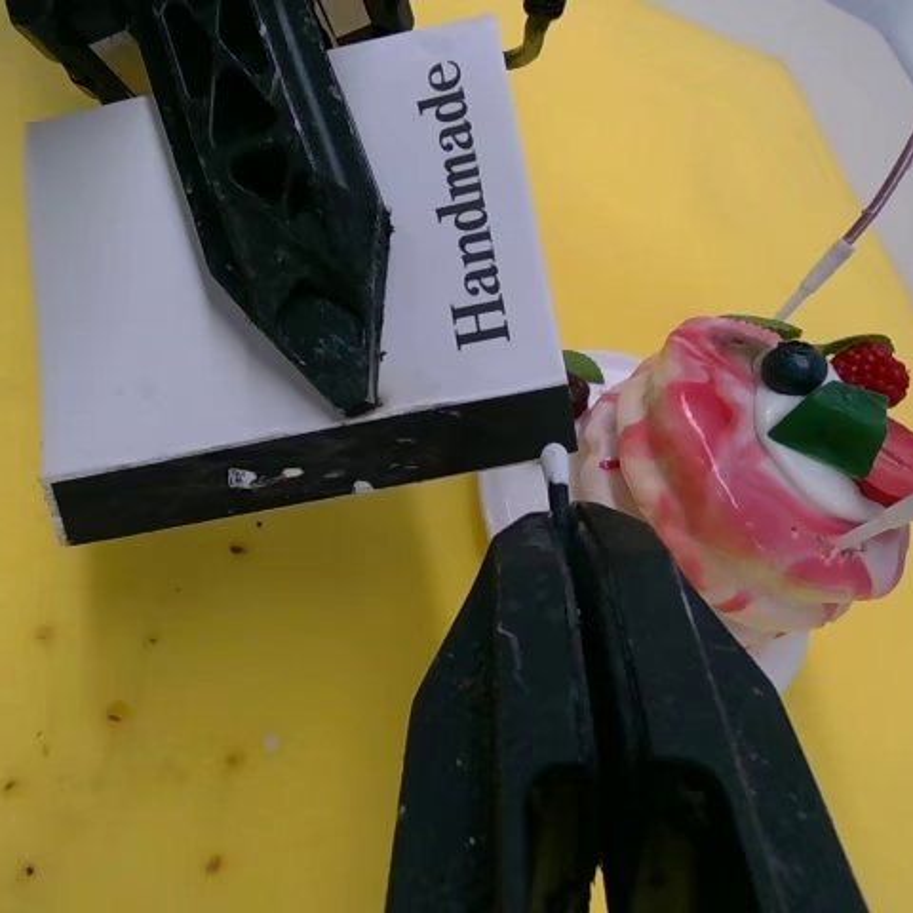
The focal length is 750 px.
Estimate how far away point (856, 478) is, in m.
0.17
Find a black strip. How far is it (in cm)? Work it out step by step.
Location: (491, 432)
Edge pixels: (59, 513), (571, 418)
Apparent span = √((571 - 59)² + (513 - 418)²) = 521 px
True span ≈ 7.9 cm
Distance = focal length × true span / apparent span = 750 × 7.9 / 521 = 11.4 cm
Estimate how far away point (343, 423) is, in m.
0.11
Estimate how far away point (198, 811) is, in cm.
14.6
